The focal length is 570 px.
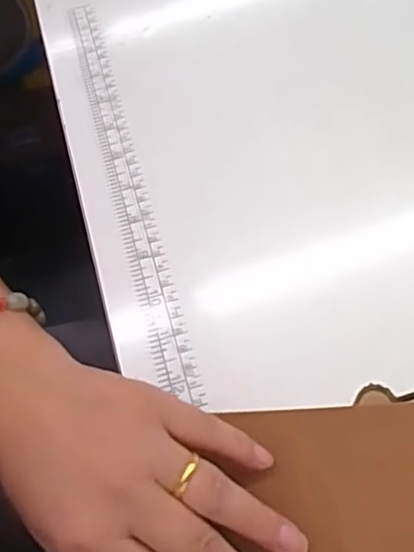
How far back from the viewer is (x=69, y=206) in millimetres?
973

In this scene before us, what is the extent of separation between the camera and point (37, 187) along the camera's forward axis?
37.29 inches

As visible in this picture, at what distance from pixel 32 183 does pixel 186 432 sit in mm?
750

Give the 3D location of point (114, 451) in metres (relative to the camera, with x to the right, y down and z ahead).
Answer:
(-0.042, 0.074, 0.270)

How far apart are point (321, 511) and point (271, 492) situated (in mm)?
25

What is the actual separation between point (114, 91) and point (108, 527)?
277 mm

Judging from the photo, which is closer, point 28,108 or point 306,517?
point 306,517

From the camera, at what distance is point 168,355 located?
13.38 inches

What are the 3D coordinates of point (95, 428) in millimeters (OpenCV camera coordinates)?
(-52, 67, 279)

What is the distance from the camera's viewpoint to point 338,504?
0.309 meters

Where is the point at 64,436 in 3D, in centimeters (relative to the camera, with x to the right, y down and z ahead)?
(-6.6, 7.0, 27.9)

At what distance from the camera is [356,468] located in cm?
31.4

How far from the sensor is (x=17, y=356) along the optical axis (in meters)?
0.307

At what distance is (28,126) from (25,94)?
5.3 centimetres

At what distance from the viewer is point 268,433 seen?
322 mm

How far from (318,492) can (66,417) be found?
0.130 metres

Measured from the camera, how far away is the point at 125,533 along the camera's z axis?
10.39 inches

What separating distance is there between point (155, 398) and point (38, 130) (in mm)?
709

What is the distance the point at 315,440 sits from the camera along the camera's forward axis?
31.9 cm
